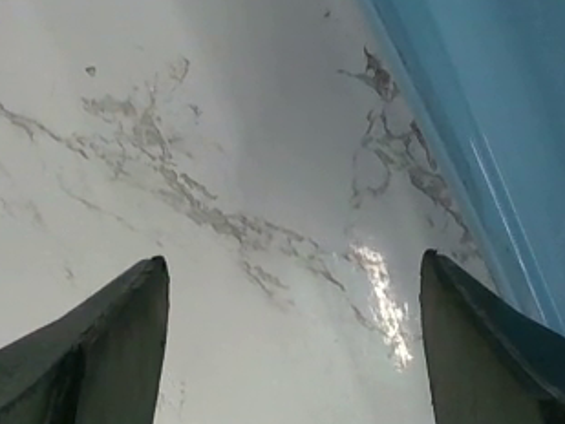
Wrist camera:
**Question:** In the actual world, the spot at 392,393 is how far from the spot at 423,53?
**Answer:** About 9.7 centimetres

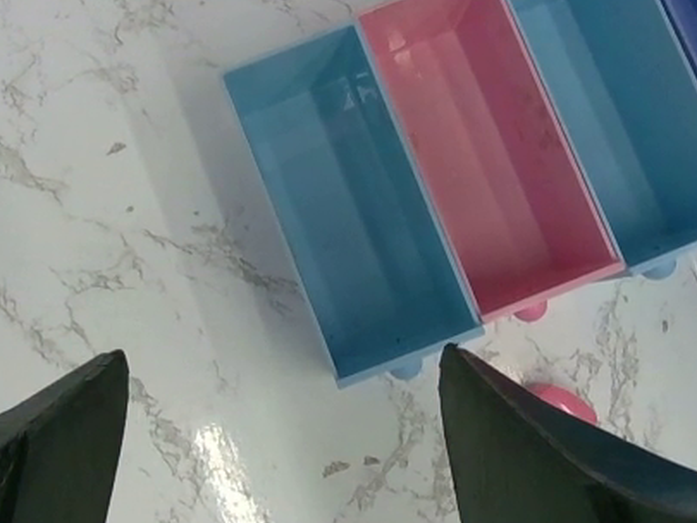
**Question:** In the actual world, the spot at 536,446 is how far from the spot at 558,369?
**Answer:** About 32.8 centimetres

